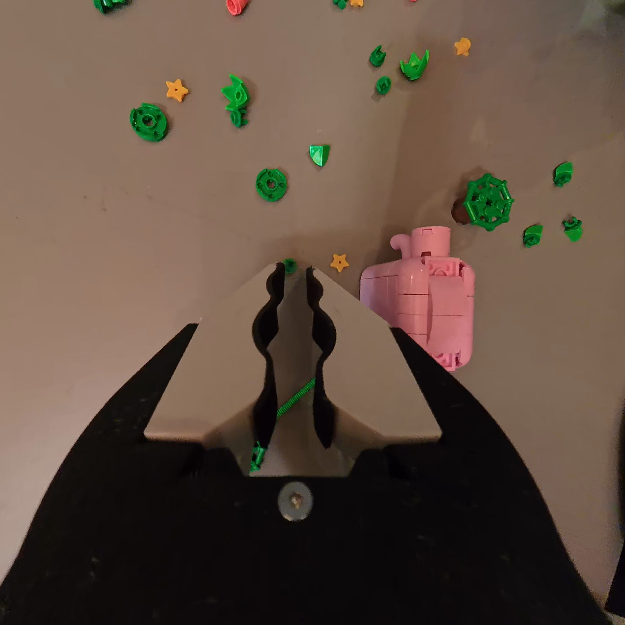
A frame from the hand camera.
What's the range from the camera to the grey table seen at (62, 252)?
(A) 13.2 centimetres (B) 25.7 centimetres
Answer: A
distance camera the point at (287, 101)
(A) 15.0 centimetres (B) 9.1 centimetres
Answer: A
I want to know how far the green web wheel seen at (487, 202) is from the camera.
(A) 30.0 centimetres (B) 16.2 centimetres (C) 8.8 centimetres
Answer: B
The pink lego build seen at (425, 309) or the thin green ridged stem seen at (295, 397), farther from camera?
(A) the thin green ridged stem (B) the pink lego build
Answer: A
The green shield tile seen at (319, 155) vs the point at (478, 358): is the first one nearer the camera?
(A) No (B) Yes
Answer: B
